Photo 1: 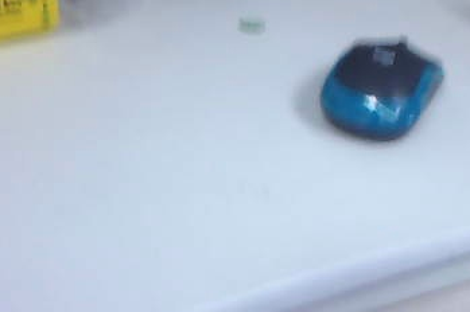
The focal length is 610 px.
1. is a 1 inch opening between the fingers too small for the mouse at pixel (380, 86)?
Yes
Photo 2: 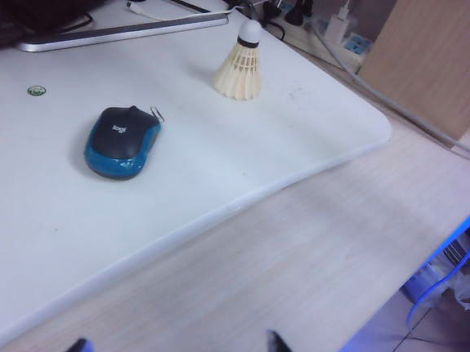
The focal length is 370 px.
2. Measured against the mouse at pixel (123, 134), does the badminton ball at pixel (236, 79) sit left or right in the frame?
Right
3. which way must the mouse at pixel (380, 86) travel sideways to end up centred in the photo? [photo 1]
Left
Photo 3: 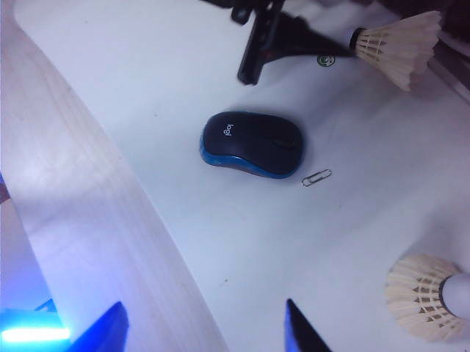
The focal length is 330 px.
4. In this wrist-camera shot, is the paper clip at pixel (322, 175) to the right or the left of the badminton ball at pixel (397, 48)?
Left
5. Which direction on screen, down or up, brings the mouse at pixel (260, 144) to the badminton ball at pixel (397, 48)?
Up
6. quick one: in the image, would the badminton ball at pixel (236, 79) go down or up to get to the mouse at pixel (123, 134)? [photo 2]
Down
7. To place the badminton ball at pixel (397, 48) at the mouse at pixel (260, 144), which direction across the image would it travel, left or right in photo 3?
Left
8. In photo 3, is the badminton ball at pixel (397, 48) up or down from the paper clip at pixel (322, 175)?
Up
